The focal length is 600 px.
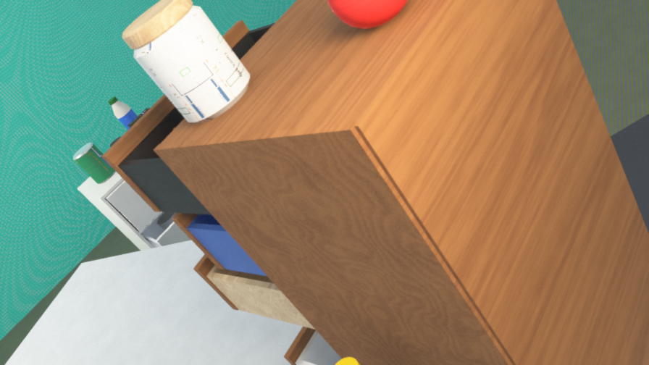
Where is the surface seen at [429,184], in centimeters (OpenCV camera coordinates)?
(7.3, 0.1, 41.8)

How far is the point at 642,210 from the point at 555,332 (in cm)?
43.0

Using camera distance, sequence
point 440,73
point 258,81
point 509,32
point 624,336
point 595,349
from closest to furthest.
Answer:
point 440,73 < point 509,32 < point 258,81 < point 595,349 < point 624,336

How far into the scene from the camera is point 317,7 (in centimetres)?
61.0

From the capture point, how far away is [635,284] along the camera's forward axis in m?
0.677

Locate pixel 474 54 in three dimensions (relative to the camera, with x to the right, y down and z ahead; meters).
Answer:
(0.115, -0.098, 0.458)

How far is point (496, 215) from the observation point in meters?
0.477

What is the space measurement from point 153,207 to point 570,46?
49.1cm

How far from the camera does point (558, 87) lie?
0.553 m

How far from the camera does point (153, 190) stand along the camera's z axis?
679mm

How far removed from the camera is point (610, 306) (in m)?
0.629

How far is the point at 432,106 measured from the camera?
0.421 m

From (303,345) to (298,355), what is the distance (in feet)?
0.056

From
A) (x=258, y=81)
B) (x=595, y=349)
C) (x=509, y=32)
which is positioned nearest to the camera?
(x=509, y=32)

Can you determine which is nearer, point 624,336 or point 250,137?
point 250,137

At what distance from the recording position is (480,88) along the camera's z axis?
463 millimetres

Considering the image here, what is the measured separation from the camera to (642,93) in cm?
200.4

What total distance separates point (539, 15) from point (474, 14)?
105 mm

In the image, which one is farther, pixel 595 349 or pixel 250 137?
pixel 595 349

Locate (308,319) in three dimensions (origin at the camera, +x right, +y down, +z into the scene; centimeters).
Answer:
(-1.8, 15.5, 67.9)

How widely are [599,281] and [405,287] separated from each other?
0.808 feet

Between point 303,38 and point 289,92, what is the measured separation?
0.106m
